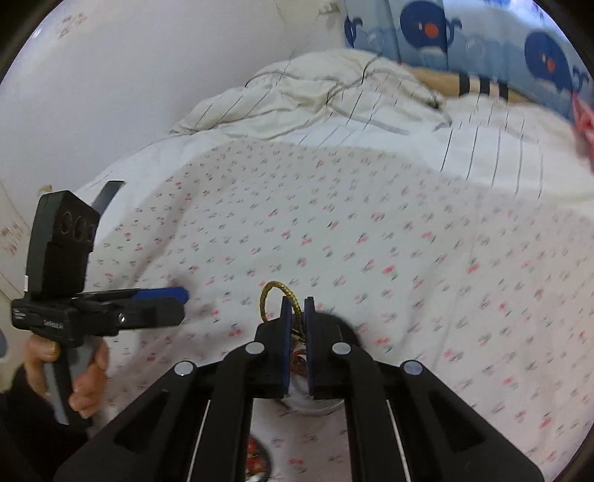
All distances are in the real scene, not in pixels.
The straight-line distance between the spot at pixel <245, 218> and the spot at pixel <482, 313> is 14in.
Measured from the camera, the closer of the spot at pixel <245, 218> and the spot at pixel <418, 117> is the spot at pixel <245, 218>.
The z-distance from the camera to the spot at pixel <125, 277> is 13in.
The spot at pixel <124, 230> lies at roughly 13in from the camera.
